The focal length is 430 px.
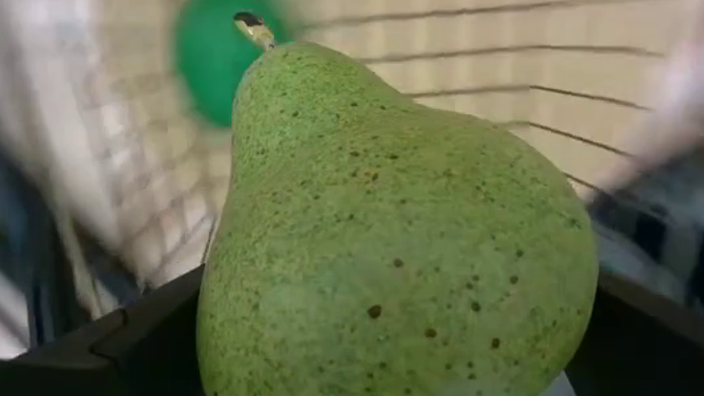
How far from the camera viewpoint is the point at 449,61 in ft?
0.933

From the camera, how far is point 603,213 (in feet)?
1.079

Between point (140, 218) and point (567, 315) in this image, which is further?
point (140, 218)

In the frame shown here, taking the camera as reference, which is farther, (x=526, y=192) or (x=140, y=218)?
(x=140, y=218)

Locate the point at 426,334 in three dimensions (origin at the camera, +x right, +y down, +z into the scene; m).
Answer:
(0.011, 0.020, 0.063)

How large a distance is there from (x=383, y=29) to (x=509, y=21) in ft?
0.263

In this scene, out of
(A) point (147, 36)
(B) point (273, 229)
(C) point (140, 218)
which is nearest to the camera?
(B) point (273, 229)

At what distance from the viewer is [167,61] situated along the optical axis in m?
0.279

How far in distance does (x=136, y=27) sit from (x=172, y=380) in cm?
26.4

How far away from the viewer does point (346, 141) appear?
0.075 metres

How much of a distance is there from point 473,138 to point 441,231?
0.79 inches

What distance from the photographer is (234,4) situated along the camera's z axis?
0.260 metres

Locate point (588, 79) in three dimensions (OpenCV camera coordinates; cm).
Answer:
(15.9, -8.0, 29.1)

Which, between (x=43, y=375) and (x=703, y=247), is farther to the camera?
(x=703, y=247)

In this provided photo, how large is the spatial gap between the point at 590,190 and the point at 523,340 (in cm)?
29.8

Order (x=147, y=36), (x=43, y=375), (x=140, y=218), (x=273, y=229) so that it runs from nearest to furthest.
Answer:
1. (x=43, y=375)
2. (x=273, y=229)
3. (x=147, y=36)
4. (x=140, y=218)

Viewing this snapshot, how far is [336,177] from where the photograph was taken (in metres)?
0.070

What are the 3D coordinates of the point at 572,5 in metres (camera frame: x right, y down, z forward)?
(0.140, -0.122, 0.274)

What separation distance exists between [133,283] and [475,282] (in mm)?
339

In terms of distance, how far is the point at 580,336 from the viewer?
0.247 ft

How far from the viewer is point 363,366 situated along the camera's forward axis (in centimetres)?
6.3

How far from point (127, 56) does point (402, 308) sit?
285 mm

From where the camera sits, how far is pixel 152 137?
297 mm
